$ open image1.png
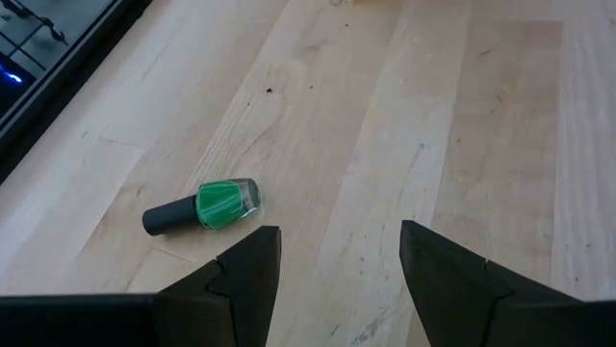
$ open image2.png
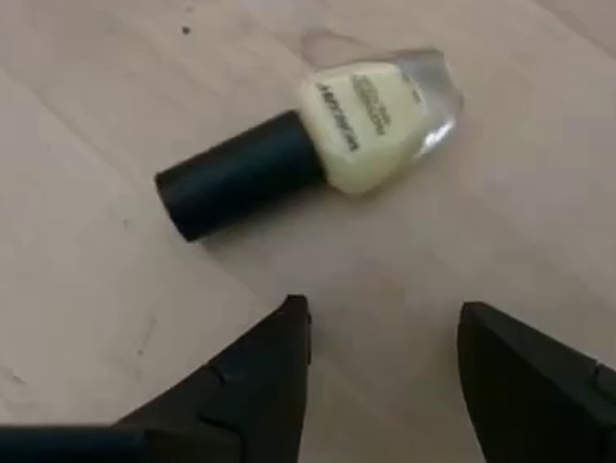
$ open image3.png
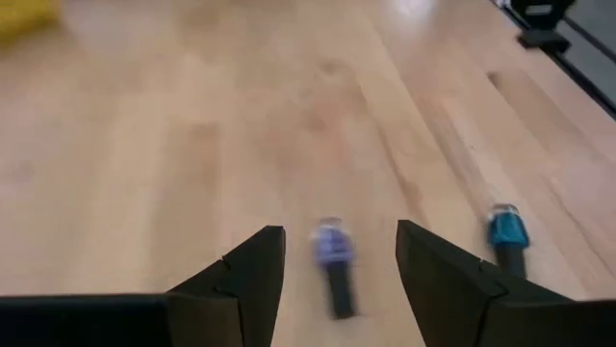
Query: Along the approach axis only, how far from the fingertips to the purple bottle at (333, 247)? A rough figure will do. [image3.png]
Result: 75 mm
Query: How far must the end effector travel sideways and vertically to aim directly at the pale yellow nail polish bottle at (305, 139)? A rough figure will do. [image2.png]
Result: left by 16 mm, up by 35 mm
